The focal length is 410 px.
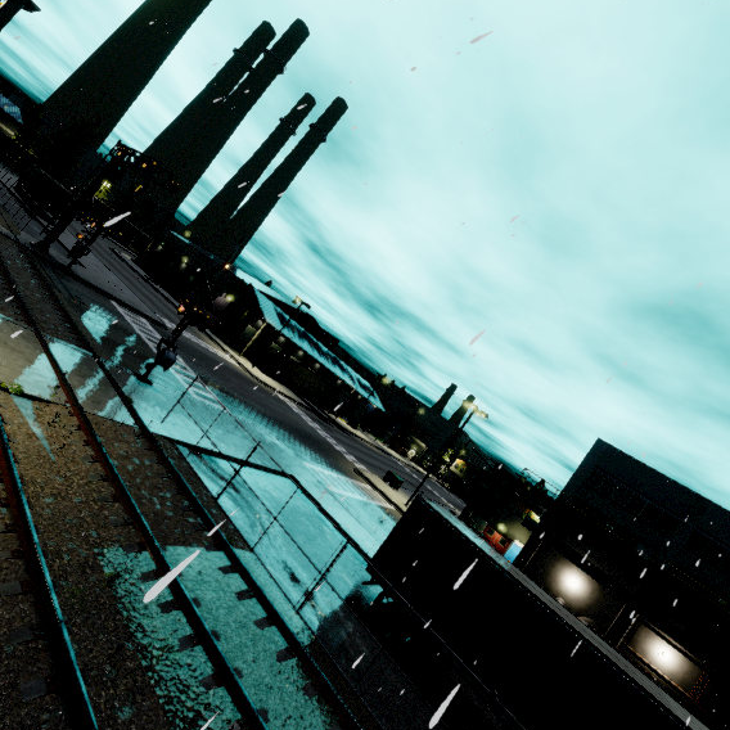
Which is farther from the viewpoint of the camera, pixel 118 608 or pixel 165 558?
pixel 165 558

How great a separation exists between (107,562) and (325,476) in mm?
18584

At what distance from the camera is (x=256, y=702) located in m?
6.66

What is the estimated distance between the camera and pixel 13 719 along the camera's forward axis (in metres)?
4.41

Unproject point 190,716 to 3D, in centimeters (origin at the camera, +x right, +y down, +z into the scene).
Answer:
(-244, 492, 579)

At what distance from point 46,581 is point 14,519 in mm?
1518

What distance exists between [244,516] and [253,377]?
3218cm

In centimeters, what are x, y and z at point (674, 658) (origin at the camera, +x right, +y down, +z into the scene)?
(2249, 2138, 2969)

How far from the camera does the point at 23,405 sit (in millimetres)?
10138

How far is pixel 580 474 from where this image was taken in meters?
36.7

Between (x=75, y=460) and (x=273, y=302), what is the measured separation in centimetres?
4962

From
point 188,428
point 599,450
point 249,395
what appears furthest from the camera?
point 599,450

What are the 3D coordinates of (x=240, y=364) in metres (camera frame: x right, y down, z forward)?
(-13.65, -0.08, 45.32)

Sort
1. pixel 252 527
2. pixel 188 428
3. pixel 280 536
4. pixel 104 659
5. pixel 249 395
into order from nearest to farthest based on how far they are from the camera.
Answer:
pixel 104 659, pixel 252 527, pixel 280 536, pixel 188 428, pixel 249 395

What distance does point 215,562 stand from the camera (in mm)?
9323

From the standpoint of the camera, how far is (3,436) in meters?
8.03

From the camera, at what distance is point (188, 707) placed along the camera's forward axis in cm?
588

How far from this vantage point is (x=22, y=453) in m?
8.36

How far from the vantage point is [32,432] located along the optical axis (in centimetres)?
939

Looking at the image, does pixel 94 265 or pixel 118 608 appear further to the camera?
pixel 94 265

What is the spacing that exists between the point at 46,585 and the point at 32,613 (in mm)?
347

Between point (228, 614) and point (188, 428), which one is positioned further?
point (188, 428)

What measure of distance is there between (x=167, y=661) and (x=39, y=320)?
14.9m
